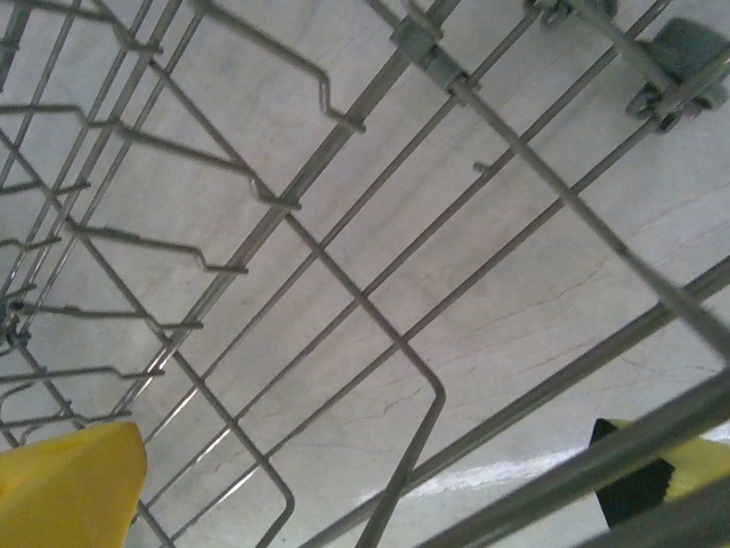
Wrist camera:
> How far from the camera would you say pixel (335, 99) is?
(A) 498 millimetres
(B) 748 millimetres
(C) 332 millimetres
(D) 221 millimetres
(D) 221 millimetres
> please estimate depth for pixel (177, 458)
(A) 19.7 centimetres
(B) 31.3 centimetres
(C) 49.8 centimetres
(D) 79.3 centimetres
(B) 31.3 centimetres
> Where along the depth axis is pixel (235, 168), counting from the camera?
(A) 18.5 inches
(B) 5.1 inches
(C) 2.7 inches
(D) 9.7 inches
(D) 9.7 inches
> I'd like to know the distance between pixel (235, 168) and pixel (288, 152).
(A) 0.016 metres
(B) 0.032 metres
(B) 0.032 metres
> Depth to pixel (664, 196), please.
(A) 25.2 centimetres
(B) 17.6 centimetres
(B) 17.6 centimetres
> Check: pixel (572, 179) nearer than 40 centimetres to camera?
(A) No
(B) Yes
(B) Yes
